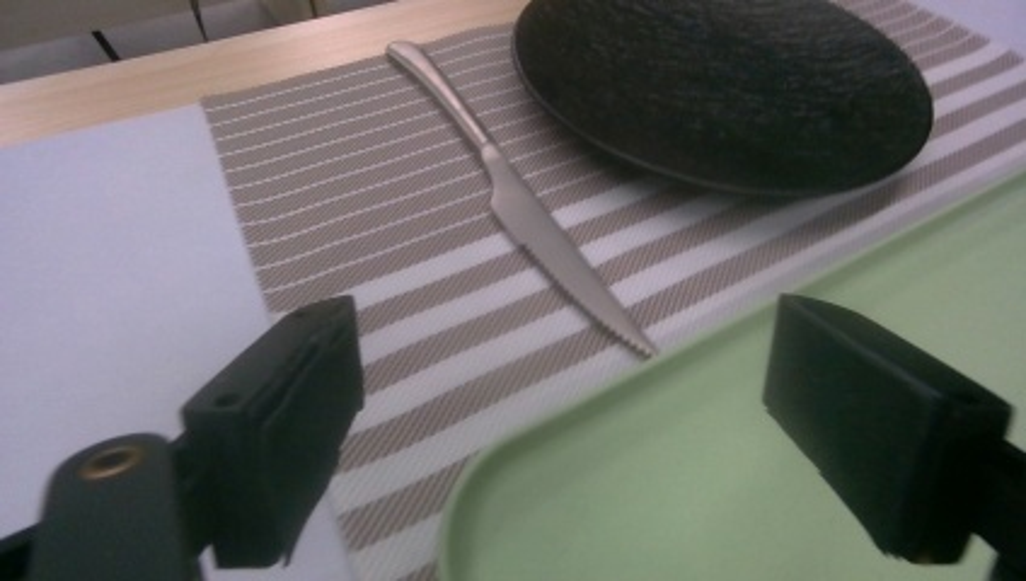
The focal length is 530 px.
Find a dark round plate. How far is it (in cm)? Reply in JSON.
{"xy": [748, 95], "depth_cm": 27.0}
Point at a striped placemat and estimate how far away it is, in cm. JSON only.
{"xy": [356, 182], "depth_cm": 23.5}
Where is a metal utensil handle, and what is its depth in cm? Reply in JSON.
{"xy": [407, 54], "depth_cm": 29.0}
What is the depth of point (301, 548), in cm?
14.8
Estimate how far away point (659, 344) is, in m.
0.191
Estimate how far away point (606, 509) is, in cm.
15.5
